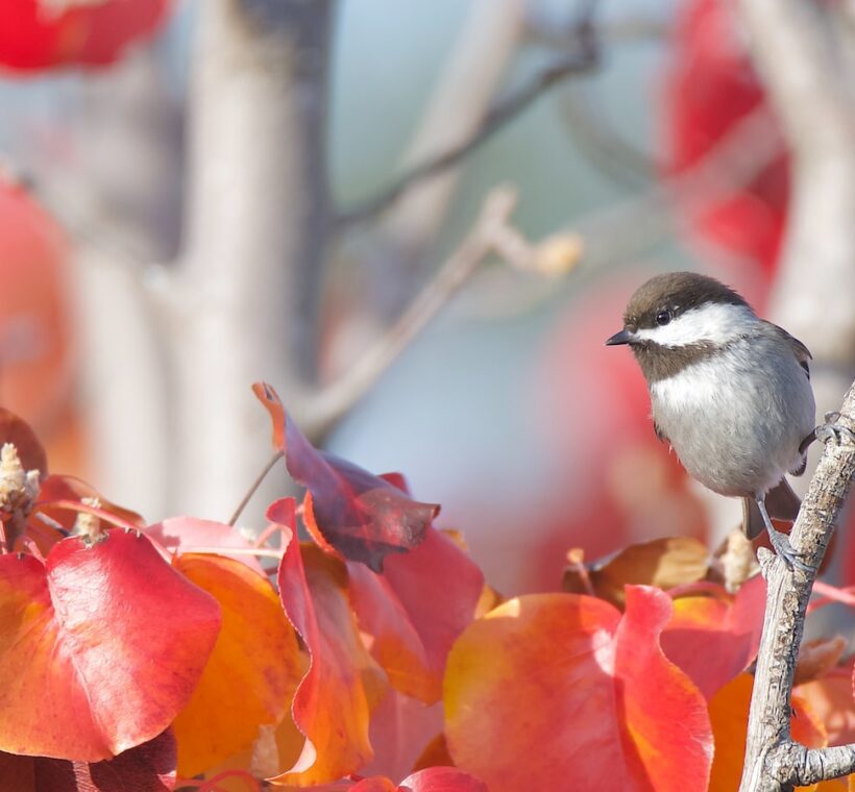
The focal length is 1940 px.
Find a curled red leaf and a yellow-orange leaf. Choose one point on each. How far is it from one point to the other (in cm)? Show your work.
Curled red leaf: pixel (346, 497), depth ≈ 55.4 cm
Yellow-orange leaf: pixel (236, 666), depth ≈ 53.7 cm
Offset across the image ≈ 5.5 cm
Depth offset = 55.4 - 53.7 = 1.7 cm
Total distance = √(offset across the image² + depth offset²) = √(5.5² + 1.7²) = 5.8 cm
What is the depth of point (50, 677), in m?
0.509
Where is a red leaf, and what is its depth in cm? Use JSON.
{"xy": [330, 665], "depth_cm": 53.0}
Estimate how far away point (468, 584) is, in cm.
58.6
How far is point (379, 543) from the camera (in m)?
0.545
